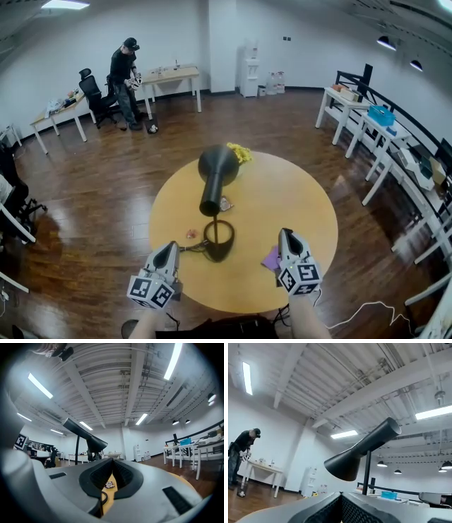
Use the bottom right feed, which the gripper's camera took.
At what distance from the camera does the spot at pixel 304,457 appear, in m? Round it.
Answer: 3.5 m
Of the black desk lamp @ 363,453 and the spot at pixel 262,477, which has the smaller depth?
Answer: the black desk lamp @ 363,453
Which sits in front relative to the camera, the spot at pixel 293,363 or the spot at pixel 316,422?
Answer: the spot at pixel 293,363
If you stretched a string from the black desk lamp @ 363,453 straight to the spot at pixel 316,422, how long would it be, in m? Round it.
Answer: 3.4 m
